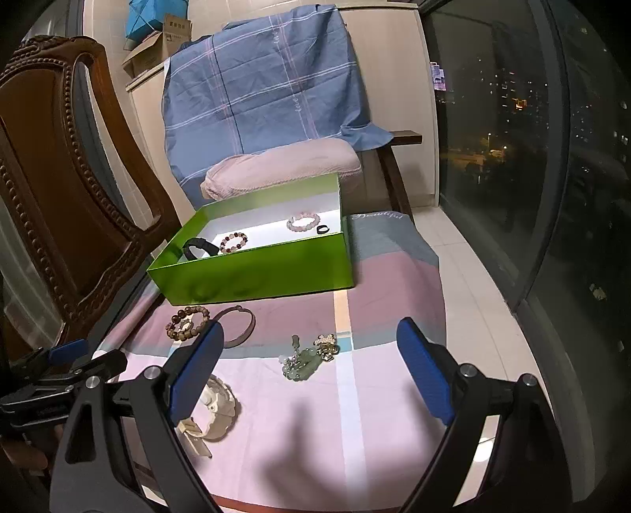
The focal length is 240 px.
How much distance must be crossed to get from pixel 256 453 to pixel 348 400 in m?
0.09

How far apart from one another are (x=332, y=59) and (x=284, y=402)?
113.6 cm

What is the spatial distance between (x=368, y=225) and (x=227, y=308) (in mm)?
233

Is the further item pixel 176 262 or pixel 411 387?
pixel 176 262

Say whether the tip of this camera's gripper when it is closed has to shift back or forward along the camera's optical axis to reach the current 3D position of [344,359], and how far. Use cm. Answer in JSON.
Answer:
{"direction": "forward", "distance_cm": 7.3}

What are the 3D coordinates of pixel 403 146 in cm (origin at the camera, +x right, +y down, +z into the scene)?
(44.1, -52.8, 102.0)

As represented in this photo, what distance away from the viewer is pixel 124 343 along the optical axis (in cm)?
25.8

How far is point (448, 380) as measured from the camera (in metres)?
0.07

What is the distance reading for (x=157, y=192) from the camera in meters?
0.39

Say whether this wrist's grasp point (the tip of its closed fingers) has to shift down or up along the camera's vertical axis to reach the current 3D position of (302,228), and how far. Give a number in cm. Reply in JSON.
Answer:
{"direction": "up", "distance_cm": 8.3}

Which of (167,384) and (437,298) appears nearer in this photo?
(167,384)

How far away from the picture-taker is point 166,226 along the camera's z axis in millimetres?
400

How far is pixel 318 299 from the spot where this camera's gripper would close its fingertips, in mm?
141

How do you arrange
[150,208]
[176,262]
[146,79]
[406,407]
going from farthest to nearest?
[146,79] → [150,208] → [176,262] → [406,407]

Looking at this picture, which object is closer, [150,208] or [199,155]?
[150,208]

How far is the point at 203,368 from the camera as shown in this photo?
0.09 meters

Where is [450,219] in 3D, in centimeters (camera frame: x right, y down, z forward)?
(70.9, -19.1, 109.0)

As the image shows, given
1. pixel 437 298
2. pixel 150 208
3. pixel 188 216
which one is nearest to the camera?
pixel 437 298

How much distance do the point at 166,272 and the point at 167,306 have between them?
0.08m

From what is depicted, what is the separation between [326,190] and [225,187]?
0.787 feet

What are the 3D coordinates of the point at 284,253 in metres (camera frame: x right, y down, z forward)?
(-0.028, -0.003, 0.247)

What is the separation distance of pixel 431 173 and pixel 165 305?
124.5 cm

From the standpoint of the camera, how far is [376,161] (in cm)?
107.3

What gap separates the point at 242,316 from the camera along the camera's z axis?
0.28m

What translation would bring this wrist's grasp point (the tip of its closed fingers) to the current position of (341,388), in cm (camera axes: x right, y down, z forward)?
(2.4, 7.3, 5.1)

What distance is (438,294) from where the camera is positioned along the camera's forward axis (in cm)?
26.3

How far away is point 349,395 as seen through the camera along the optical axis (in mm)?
172
